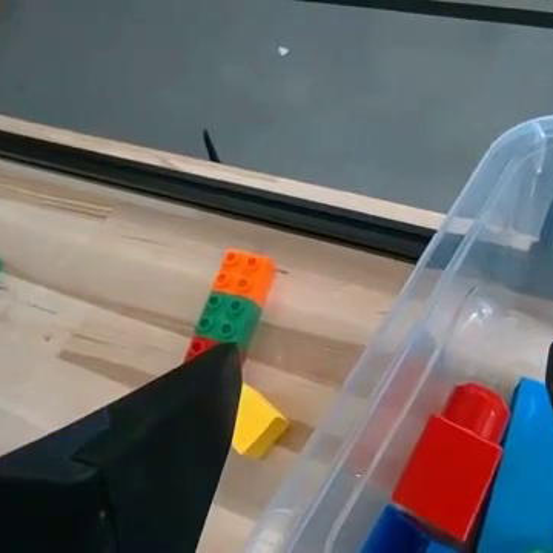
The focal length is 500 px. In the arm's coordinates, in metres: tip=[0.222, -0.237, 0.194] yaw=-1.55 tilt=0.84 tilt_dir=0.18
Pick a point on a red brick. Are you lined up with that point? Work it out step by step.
Red brick: at (443, 461)
Where the gripper would land if it went straight down: (423, 439)
Error right in the picture ≈ 0.007 m
Error up in the picture ≈ -0.008 m
Picture right, in the arm's axes = (cos(yaw), sin(yaw)) = (cos(-1.55), sin(-1.55)) = (0.021, -1.000)
Picture up, in the arm's axes = (-sin(yaw), cos(yaw)) = (1.000, 0.021)
Move = error right · picture right + error up · picture up = 0.007 · (0.021, -1.000) + (-0.008) · (1.000, 0.021) = (-0.008, -0.007) m
Goal = tip + move = (0.222, -0.237) + (-0.008, -0.007) = (0.214, -0.244) m
Length of the move = √((-0.008)² + (-0.007)²) = 0.011 m
Lined up (within 0.02 m)? 0.011 < 0.02, so yes
